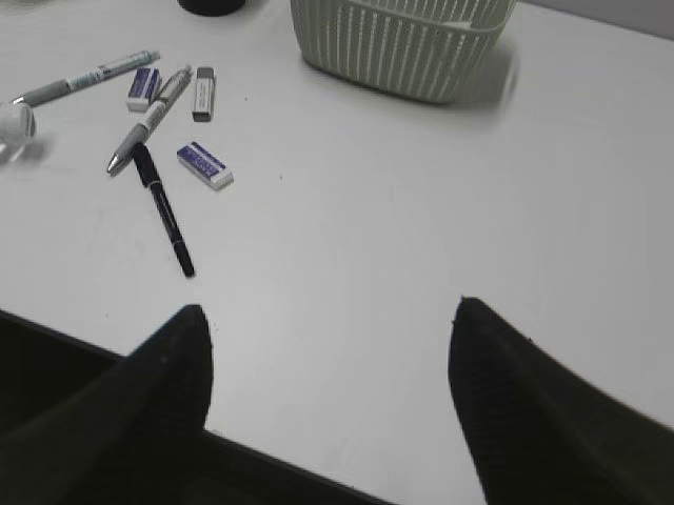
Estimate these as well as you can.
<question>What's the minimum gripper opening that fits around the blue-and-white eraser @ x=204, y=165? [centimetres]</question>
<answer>2.2</answer>
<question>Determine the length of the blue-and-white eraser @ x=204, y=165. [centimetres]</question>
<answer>4.9</answer>
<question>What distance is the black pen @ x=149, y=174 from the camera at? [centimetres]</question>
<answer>41.6</answer>
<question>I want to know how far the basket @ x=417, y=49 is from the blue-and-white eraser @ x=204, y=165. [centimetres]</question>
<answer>20.7</answer>
